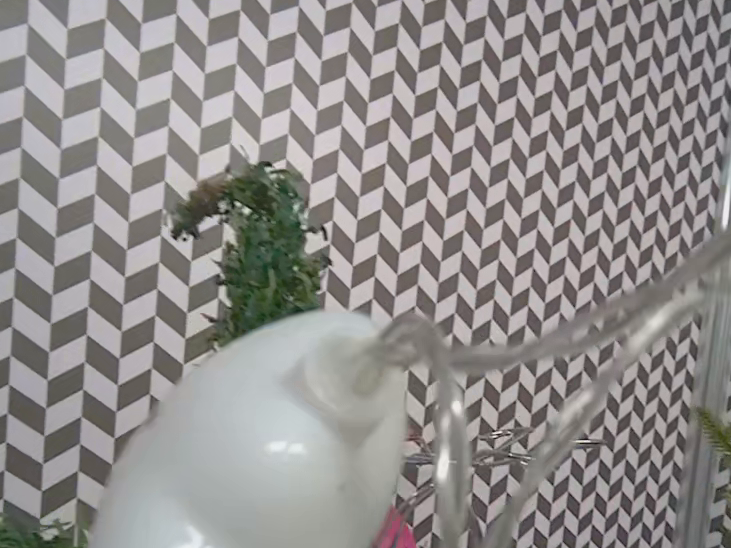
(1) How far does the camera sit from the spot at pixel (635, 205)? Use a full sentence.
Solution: The distance between the lens and the spot at pixel (635, 205) is 84.0 cm.
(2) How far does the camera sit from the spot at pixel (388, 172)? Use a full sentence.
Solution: The distance between the lens and the spot at pixel (388, 172) is 65.8 cm.
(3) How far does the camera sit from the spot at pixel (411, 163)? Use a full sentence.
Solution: The distance between the lens and the spot at pixel (411, 163) is 67.2 cm.
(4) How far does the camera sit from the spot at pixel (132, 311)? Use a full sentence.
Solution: The distance between the lens and the spot at pixel (132, 311) is 52.5 cm.
